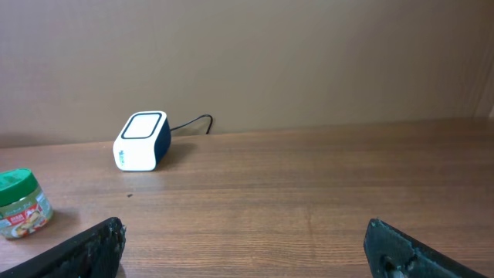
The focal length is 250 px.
the jar along-axis offset from the gripper tips (mm)	206
the jar left or right of hand	left
